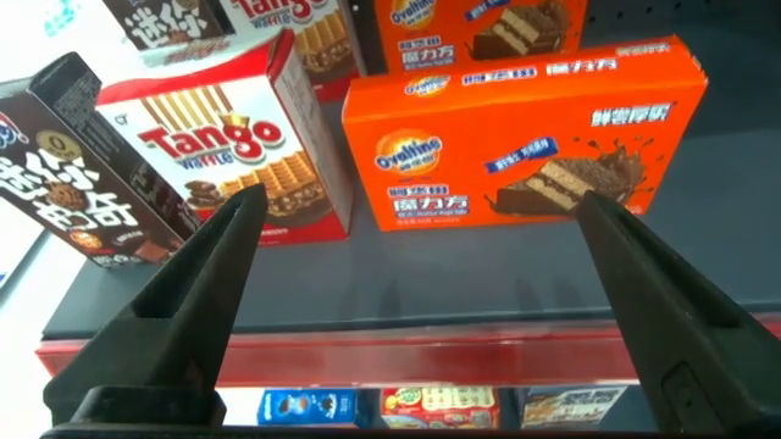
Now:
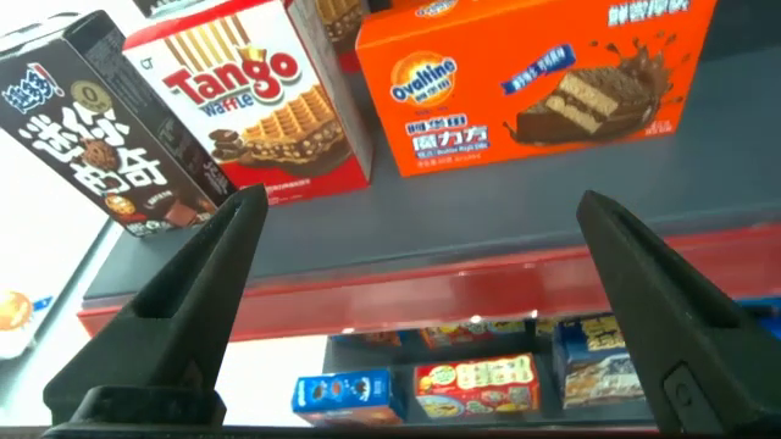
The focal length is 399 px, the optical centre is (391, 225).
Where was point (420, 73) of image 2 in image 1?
[405, 147]
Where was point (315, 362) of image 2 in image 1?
hidden
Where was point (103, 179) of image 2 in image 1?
[68, 217]
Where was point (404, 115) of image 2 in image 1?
[387, 180]
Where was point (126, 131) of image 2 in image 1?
[95, 177]
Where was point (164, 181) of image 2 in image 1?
[134, 222]
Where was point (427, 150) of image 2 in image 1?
[407, 211]
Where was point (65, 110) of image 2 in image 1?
[29, 155]
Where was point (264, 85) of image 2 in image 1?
[245, 147]
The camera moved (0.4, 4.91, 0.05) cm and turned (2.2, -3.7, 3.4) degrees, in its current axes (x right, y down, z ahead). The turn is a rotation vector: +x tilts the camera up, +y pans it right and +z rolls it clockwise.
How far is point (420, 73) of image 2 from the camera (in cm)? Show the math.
In image 1: (405, 147)
Lens distortion: small
Corrected for the turn = (405, 147) rotated by (-2.2, 3.7, -3.4) degrees = (427, 161)
Disparity in y = 161 - 73 = 88 px
Pixels from centre = 161 - 225 = -64 px
Depth = (focal length * move down - pixels from centre * move ahead) / disparity = (399 * 4.91 - (-64) * 0.05) / 88 = (1959.09 - (-3.2)) / 88 = 1962.29 / 88 = 22.3 cm
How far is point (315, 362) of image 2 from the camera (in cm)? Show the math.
In image 1: hidden, so can't triangulate
Estimated depth: about 66.3 cm
